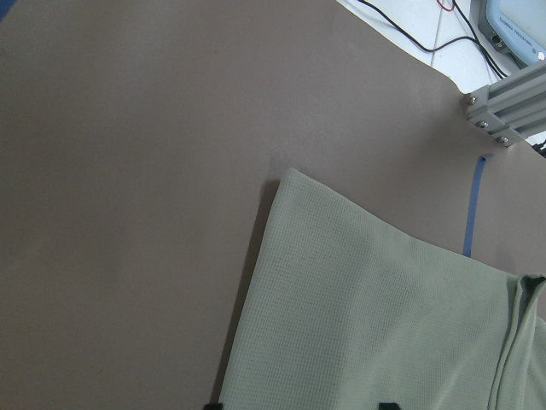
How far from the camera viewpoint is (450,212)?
1.201 ft

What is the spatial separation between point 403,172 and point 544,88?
13.7 cm

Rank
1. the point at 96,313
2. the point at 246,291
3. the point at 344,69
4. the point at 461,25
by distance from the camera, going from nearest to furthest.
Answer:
1. the point at 96,313
2. the point at 246,291
3. the point at 344,69
4. the point at 461,25

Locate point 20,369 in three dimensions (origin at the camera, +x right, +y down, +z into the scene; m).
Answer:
(-0.127, 0.081, 0.198)

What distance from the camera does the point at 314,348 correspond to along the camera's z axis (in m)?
0.27

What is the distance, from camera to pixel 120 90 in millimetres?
249

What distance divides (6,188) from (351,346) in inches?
9.44

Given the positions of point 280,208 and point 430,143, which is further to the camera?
point 430,143

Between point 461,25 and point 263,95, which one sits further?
point 461,25

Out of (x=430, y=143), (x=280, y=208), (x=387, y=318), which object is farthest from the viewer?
(x=430, y=143)

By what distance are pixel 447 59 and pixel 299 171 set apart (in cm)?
41.9

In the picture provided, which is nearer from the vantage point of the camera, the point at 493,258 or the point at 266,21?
the point at 266,21

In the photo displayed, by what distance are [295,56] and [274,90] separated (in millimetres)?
39

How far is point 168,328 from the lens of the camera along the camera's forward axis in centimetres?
23.3

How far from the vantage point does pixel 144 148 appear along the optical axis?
248 mm

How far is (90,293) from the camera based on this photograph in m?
0.22

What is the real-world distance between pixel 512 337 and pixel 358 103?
0.852ft

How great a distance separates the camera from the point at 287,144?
29.8cm

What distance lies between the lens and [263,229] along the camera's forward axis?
0.902 feet

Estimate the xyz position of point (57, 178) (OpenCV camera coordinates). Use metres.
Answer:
(-0.121, -0.016, 0.223)

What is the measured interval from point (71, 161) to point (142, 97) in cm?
6.0

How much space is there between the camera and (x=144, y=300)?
231 mm

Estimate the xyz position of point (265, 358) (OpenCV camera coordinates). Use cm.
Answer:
(-0.5, 9.7, 25.6)
